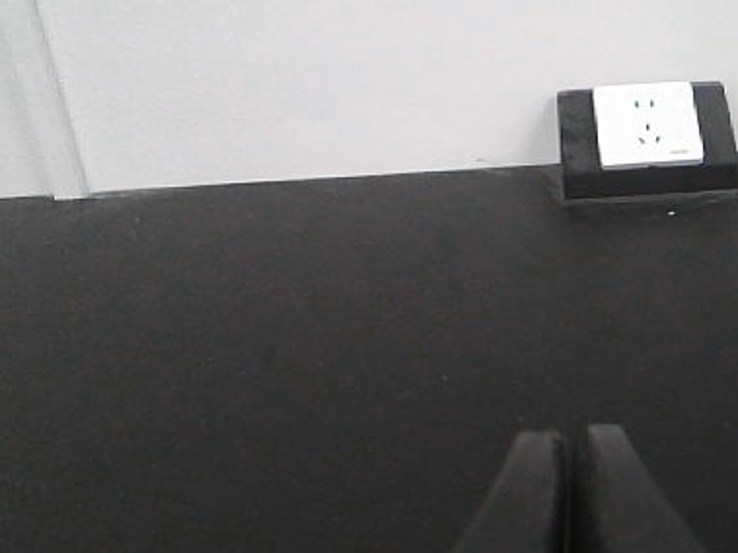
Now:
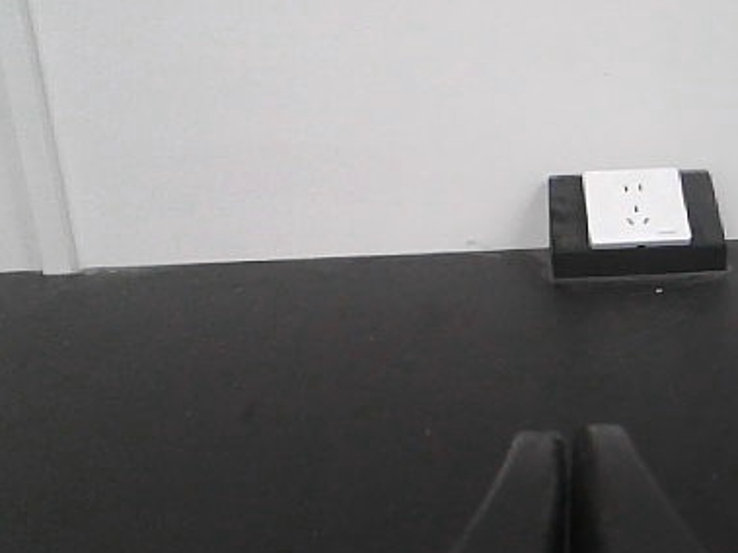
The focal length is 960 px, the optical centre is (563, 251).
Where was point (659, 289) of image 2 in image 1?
[671, 211]
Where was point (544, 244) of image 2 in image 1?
[554, 160]
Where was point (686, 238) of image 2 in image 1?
[698, 157]
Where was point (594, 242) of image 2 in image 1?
[606, 163]
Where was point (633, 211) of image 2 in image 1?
[645, 129]
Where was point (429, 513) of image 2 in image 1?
[449, 467]
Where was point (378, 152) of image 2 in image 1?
[383, 70]
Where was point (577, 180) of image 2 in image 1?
[587, 95]
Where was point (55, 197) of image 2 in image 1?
[58, 122]
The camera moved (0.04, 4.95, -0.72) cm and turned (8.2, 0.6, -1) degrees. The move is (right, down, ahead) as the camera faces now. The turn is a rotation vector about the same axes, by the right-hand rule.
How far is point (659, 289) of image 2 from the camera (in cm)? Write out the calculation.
Same point in image 1: (671, 211)
Lens distortion: small
Corrected for the turn = (671, 211) rotated by (-8.2, -0.6, 1) degrees = (661, 351)
Disparity in y = 351 - 289 = 62 px
Pixels from centre = 351 - 251 = 100 px
Depth = (focal length * move down - pixels from centre * move ahead) / disparity = (960 * 4.95 - 100 * (-0.72)) / 62 = (4752 - (-72)) / 62 = 4824 / 62 = 77.8 cm
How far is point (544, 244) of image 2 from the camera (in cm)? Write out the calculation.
Same point in image 1: (554, 160)
Lens distortion: small
Corrected for the turn = (554, 160) rotated by (-8.2, -0.6, 1) degrees = (544, 297)
Disparity in y = 297 - 244 = 53 px
Pixels from centre = 297 - 251 = 46 px
Depth = (focal length * move down - pixels from centre * move ahead) / disparity = (960 * 4.95 - 46 * (-0.72)) / 53 = (4752 - (-33.12)) / 53 = 4785.12 / 53 = 90.3 cm
